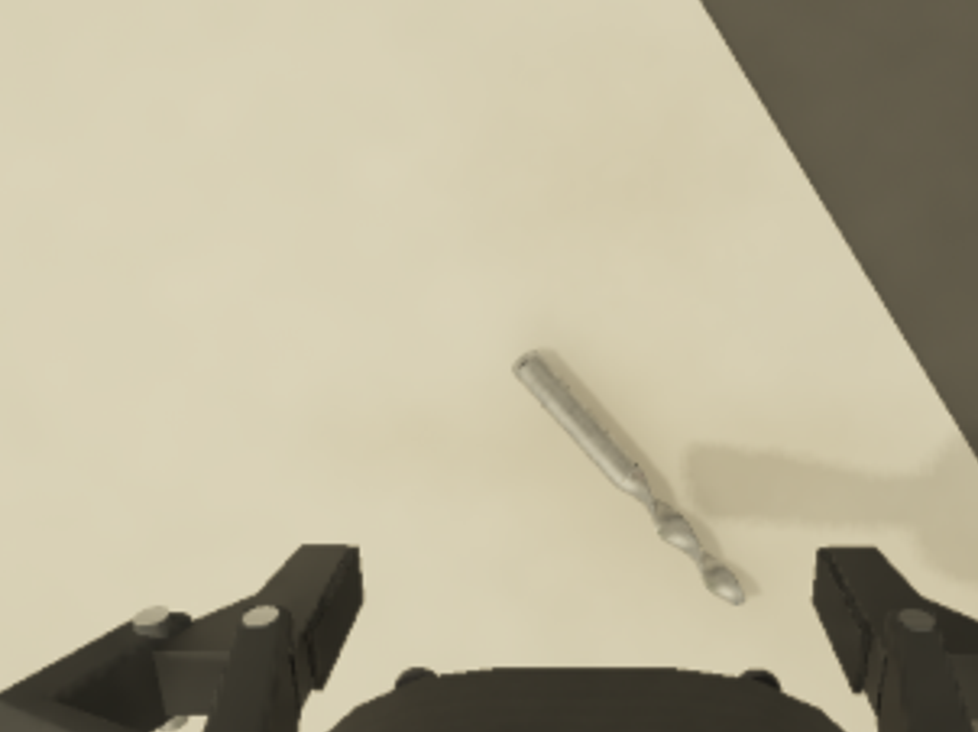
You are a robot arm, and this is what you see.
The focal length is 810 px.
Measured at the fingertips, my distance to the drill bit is 9.3 cm.
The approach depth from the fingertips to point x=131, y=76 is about 9.4 cm.
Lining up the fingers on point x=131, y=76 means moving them 11.2 cm left and 8.2 cm up.
